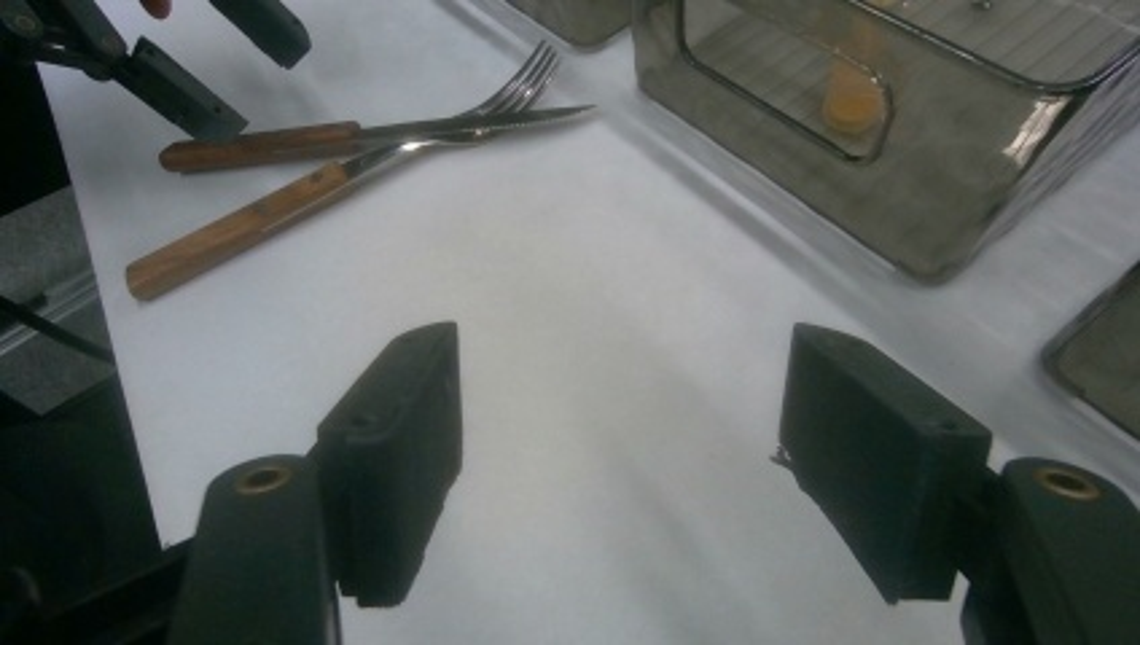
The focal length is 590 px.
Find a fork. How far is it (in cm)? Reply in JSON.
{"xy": [159, 272], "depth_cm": 23.4}
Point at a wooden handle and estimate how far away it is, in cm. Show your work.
Location: (248, 227)
Opposite edges: (131, 287), (345, 174)
Apparent size = sqrt((345 - 131)^2 + (287 - 174)^2) = 242 px
Physical size: about 9.6 cm
Depth = focal length * physical size / apparent size = 590 * 9.6 / 242 = 23.4 cm
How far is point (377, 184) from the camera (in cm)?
25.3
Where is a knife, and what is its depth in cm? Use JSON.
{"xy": [329, 141], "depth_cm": 25.9}
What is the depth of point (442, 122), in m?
0.26
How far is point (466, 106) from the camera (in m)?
0.27
